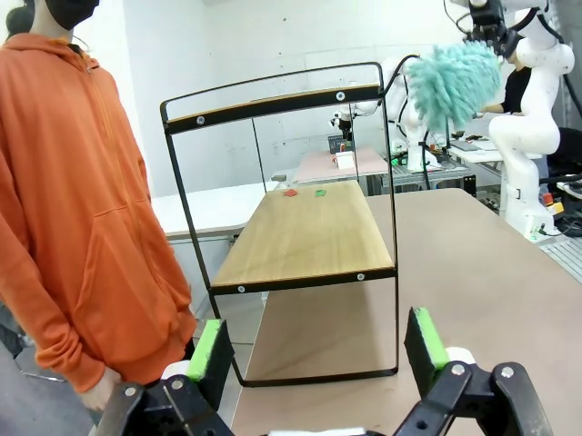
larger camera distance the shelf at (300, 236) or the spot at (105, 133): spot at (105, 133)
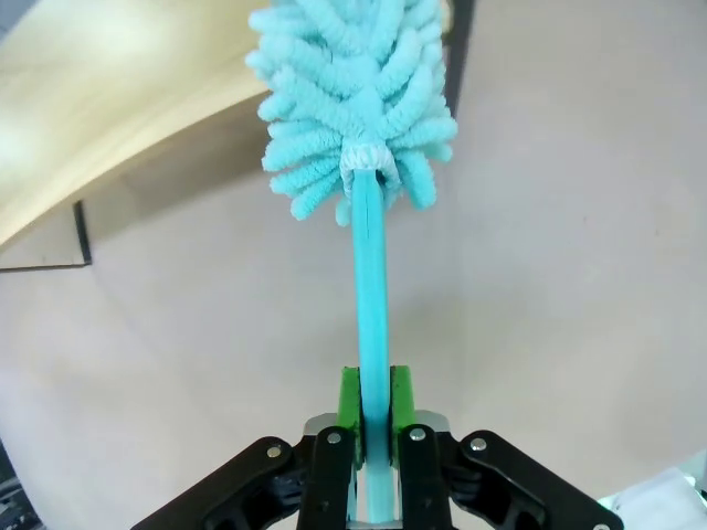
larger camera distance the spot at (37, 392) or the duster at (354, 89): spot at (37, 392)
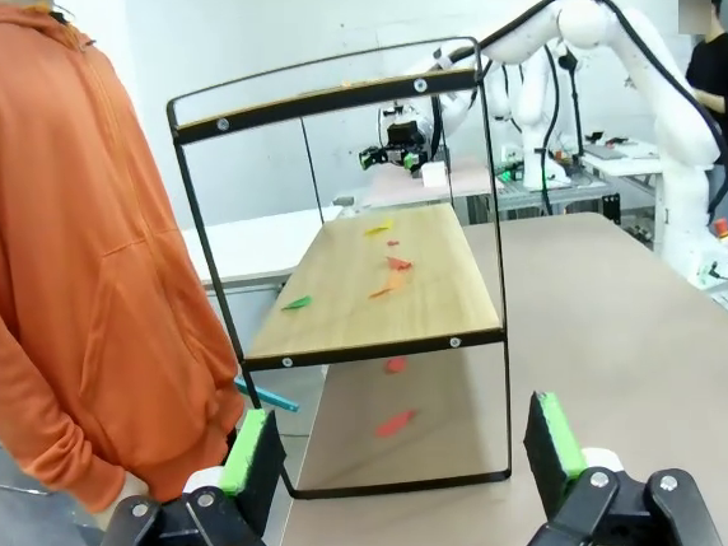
larger camera distance the spot at (173, 103) or the shelf at (339, 304): shelf at (339, 304)
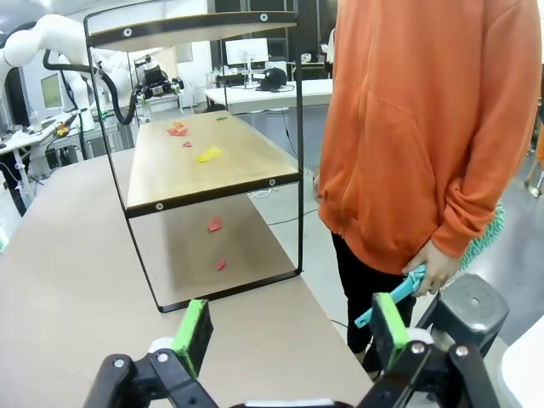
larger camera distance the teal duster at (400, 294) or the spot at (16, 294): teal duster at (400, 294)
